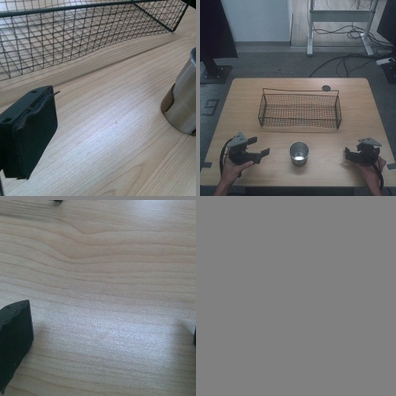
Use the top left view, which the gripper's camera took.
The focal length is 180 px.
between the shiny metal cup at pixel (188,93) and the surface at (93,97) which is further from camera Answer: surface at (93,97)
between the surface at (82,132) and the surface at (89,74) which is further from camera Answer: surface at (89,74)
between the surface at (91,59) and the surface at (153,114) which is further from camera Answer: surface at (91,59)
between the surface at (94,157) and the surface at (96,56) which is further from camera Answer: surface at (96,56)
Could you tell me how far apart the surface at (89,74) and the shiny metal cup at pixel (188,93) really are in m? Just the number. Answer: 0.134
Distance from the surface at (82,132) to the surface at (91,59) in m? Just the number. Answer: 0.124
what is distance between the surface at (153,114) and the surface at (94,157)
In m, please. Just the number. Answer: 0.095
